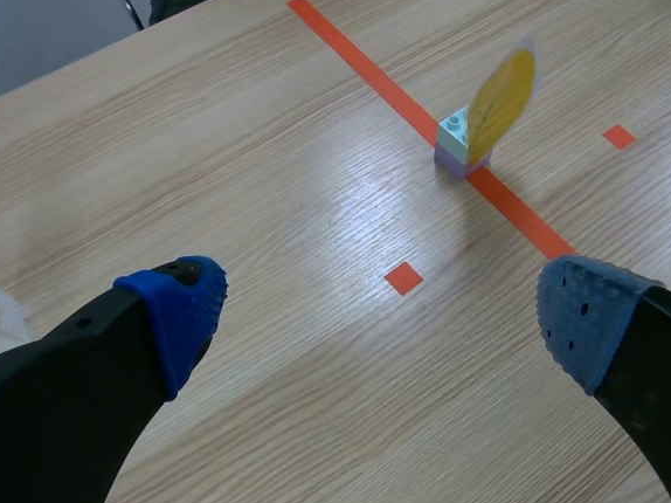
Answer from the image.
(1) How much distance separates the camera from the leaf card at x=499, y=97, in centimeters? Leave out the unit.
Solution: 29.1
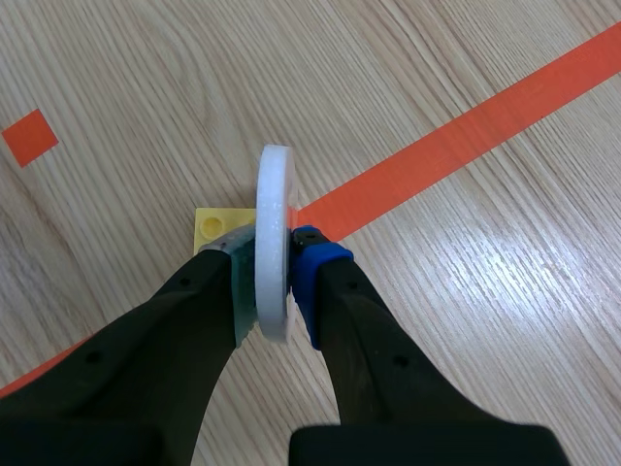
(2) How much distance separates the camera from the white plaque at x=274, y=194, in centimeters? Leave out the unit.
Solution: 9.6
